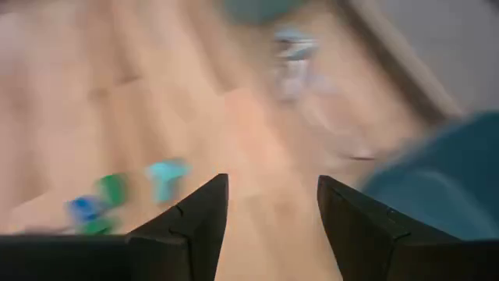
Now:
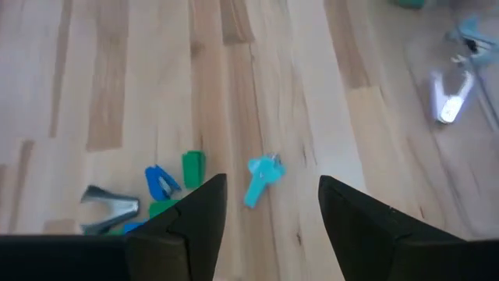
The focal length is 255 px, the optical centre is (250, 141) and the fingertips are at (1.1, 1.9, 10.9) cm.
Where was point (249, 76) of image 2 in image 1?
[145, 105]
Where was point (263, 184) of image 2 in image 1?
[166, 183]
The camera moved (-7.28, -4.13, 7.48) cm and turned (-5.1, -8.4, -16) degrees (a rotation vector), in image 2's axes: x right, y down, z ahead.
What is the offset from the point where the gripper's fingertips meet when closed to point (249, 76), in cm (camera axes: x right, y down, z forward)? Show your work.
In image 1: (145, 105)
Lens distortion: small
Without the rotation = (145, 105) rotated by (5.1, 8.4, 16) degrees = (201, 62)
Shift in x = 201 - 249 = -48 px
Pixels from centre = 201 - 250 = -49 px
Depth = (focal length * move right - pixels from centre * move ahead) / shift = (255 * (-7.28) - (-49) * 7.48) / (-48) = (-1856.4 - (-366.52)) / (-48) = -1489.88 / (-48) = 31.0 cm
Right of the camera = (x - centre x) * depth / focal length = (249 - 250) * 31.0 / 255 = -0.1 cm
Down from the camera = (y - centre y) * depth / focal length = (76 - 141) * 31.0 / 255 = -7.9 cm
Offset = (right, down, depth) - fingertips = (-0.1, -7.9, 31.0) - (1.1, 1.9, 10.9) = (-1.2, -9.8, 20.1) cm
Between the fingers? no
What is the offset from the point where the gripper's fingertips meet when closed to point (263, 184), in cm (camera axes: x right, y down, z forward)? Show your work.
In image 1: (166, 183)
Lens distortion: small
Without the rotation = (166, 183) rotated by (5.1, 8.4, 16) degrees = (201, 141)
Shift in x = 201 - 263 = -62 px
Pixels from centre = 201 - 250 = -49 px
Depth = (focal length * move right - pixels from centre * move ahead) / shift = (255 * (-7.28) - (-49) * 7.48) / (-62) = (-1856.4 - (-366.52)) / (-62) = -1489.88 / (-62) = 24.0 cm
Right of the camera = (x - centre x) * depth / focal length = (263 - 250) * 24.0 / 255 = 1.2 cm
Down from the camera = (y - centre y) * depth / focal length = (184 - 141) * 24.0 / 255 = 4.0 cm
Offset = (right, down, depth) - fingertips = (1.2, 4.0, 24.0) - (1.1, 1.9, 10.9) = (0.1, 2.1, 13.1) cm
Between the fingers? no
